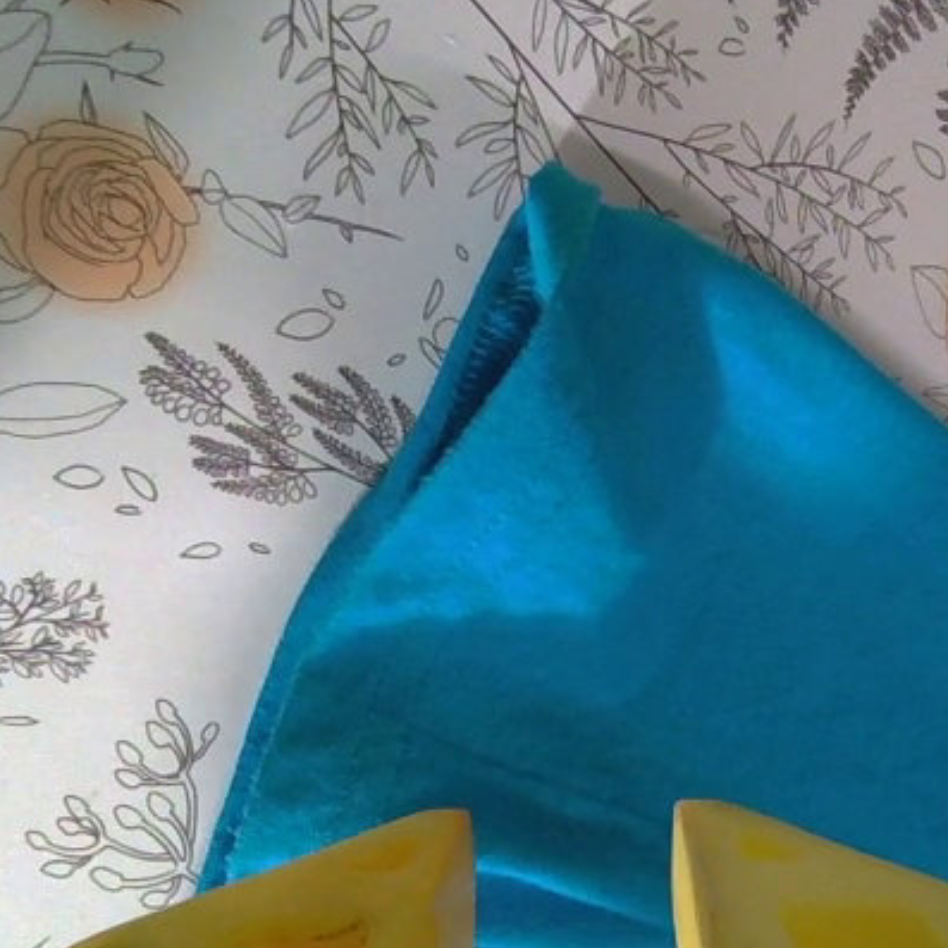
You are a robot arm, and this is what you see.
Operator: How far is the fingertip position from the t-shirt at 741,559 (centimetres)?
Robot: The fingertips are 8.4 cm from the t-shirt at 741,559.
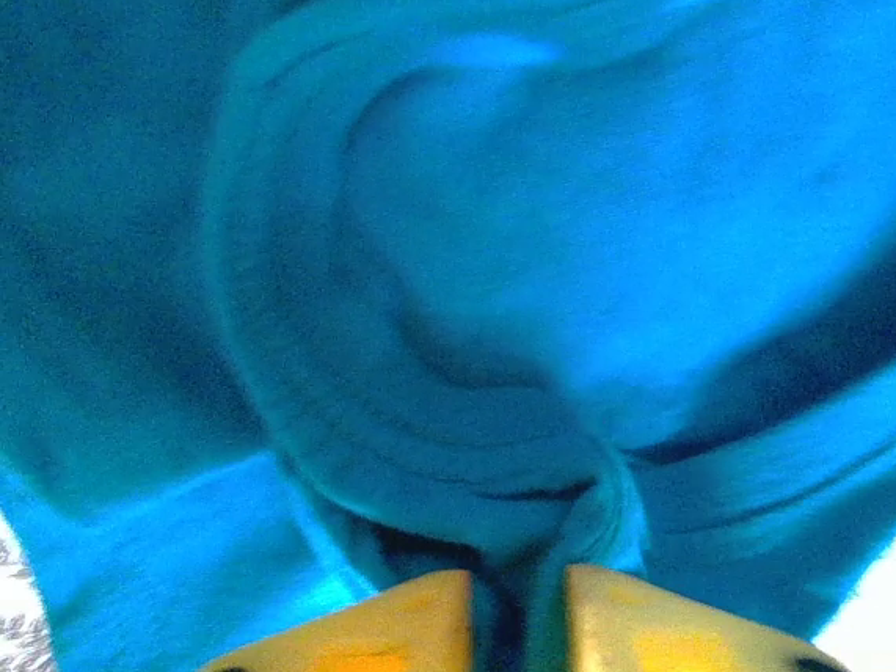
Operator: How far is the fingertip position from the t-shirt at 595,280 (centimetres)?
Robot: The fingertips are 6.1 cm from the t-shirt at 595,280.
